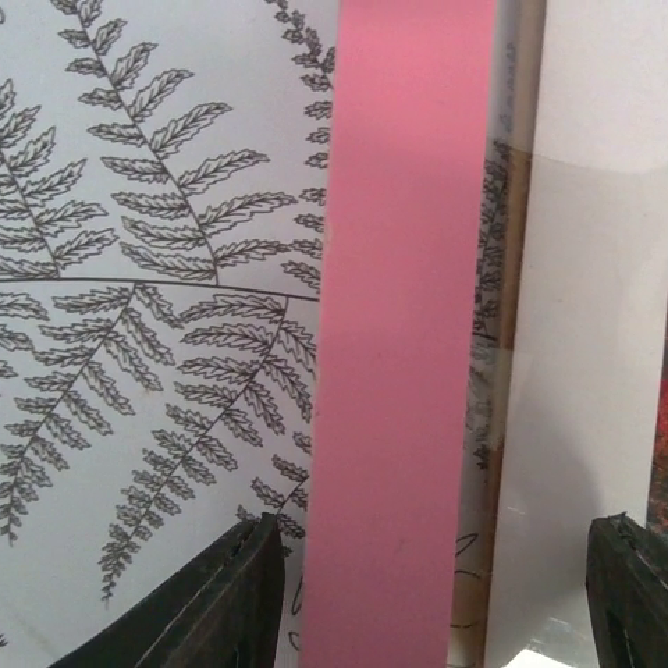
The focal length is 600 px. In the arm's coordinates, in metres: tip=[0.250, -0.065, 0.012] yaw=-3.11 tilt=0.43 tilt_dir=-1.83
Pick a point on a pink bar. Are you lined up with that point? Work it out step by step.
Pink bar: pixel (416, 42)
Where the gripper would land: (433, 550)
Offset right in the picture ≈ -0.003 m
Offset up in the picture ≈ 0.072 m
Picture right, in the arm's axes = (cos(yaw), sin(yaw)) = (cos(-3.11), sin(-3.11)) = (-1.000, -0.032)
Picture up, in the arm's axes = (-sin(yaw), cos(yaw)) = (0.032, -1.000)
Move = offset right · picture right + offset up · picture up = -0.003 · (-1.000, -0.032) + 0.072 · (0.032, -1.000) = (0.005, -0.072) m
Goal = tip + move = (0.250, -0.065) + (0.005, -0.072) = (0.255, -0.137) m
Length of the move = √(0.005² + (-0.072)²) = 0.072 m
Lined up (within 0.02 m)? 0.072 ≥ 0.02, so no
